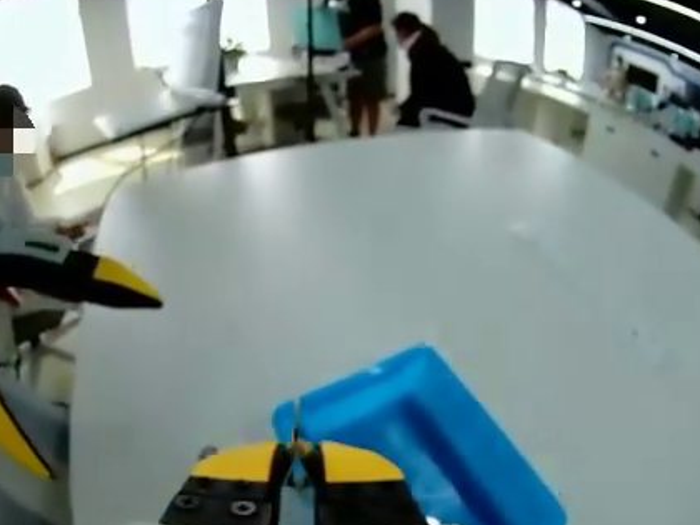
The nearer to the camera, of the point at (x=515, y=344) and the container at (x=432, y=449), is the container at (x=432, y=449).
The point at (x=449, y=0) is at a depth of 2.93 meters.
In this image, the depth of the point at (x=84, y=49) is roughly 2.48 meters.
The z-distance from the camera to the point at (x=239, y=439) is 0.23 meters.
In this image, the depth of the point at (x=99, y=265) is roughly 0.18 meters.
